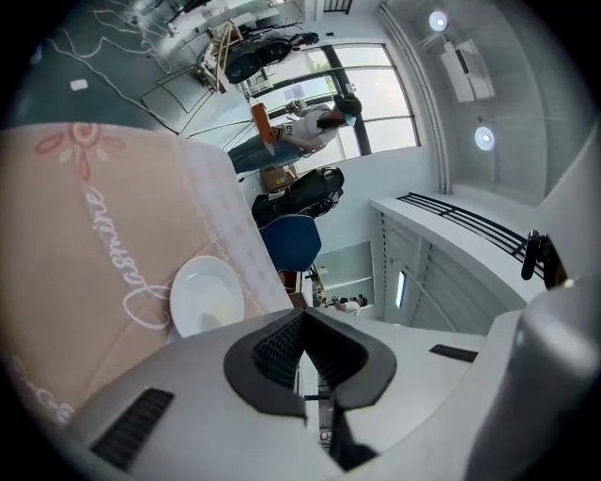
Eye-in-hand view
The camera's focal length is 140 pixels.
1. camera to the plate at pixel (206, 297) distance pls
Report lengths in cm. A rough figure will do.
18 cm.
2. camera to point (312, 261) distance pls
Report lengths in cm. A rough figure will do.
105 cm.
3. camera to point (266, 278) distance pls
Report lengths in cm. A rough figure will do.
40 cm.
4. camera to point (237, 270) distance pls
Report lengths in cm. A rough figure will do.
28 cm.
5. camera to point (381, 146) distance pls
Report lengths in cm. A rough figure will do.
302 cm.
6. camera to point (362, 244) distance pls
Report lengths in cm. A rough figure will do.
393 cm.
